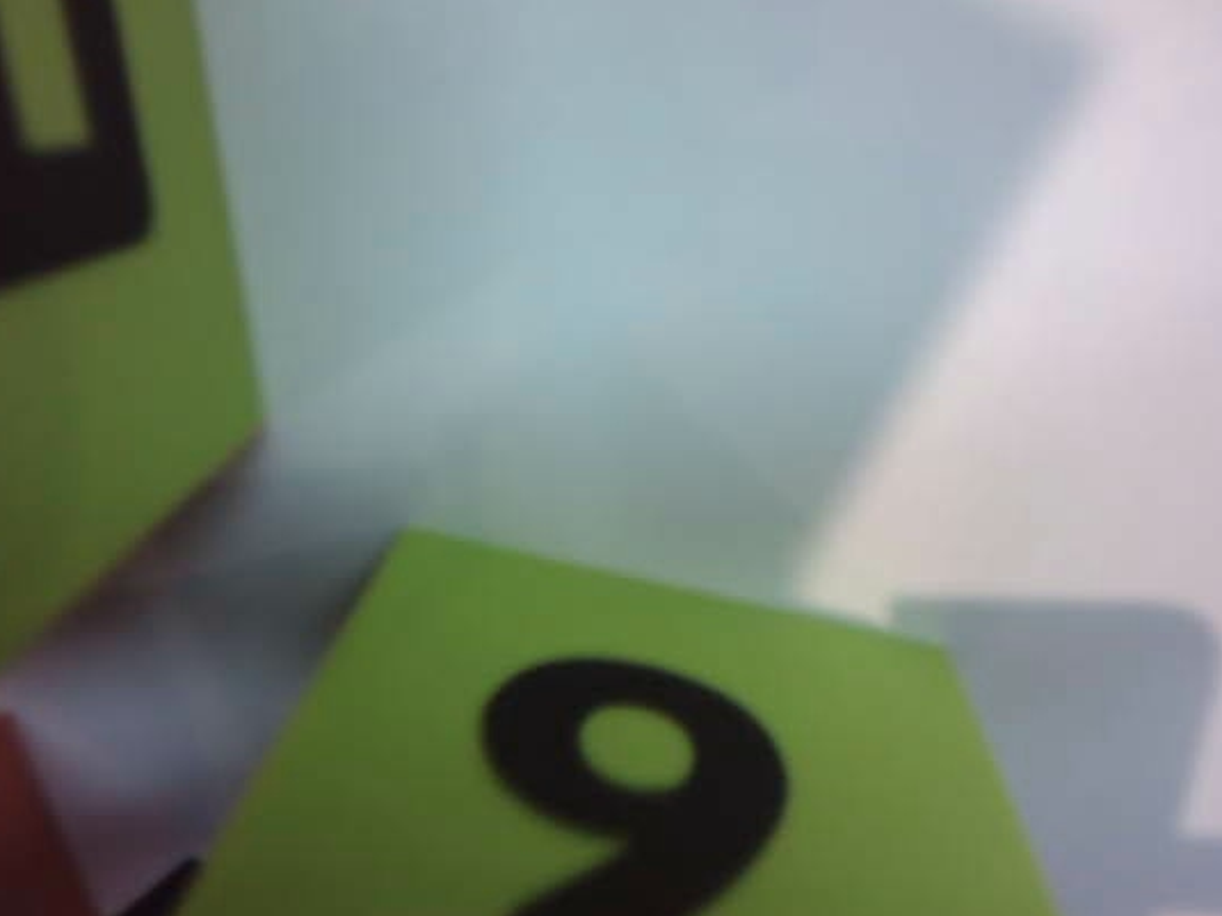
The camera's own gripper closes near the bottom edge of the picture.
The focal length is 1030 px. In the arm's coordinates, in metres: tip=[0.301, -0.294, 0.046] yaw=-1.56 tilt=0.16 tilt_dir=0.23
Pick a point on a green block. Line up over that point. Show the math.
Green block: pixel (428, 864)
Going straight down, the gripper lands at: (563, 815)
Offset right in the image ≈ -0.003 m
Offset up in the image ≈ 0.027 m, ignoring height (the point only appears below the landing spot because of the viewpoint)
Image right, in the arm's axes = (cos(yaw), sin(yaw)) = (cos(-1.56), sin(-1.56)) = (0.011, -1.000)
Image up, in the arm's axes = (-sin(yaw), cos(yaw)) = (1.000, 0.011)
Move = offset right × image right + offset up × image up = -0.003 × (0.011, -1.000) + 0.027 × (1.000, 0.011) = (0.027, 0.003) m
New position = tip + move = (0.301, -0.294) + (0.027, 0.003) = (0.328, -0.291) m
Distance to move = √(0.027² + 0.003²) = 0.027 m
Lined up already (within 0.02 m)? 0.027 ≥ 0.02, so no
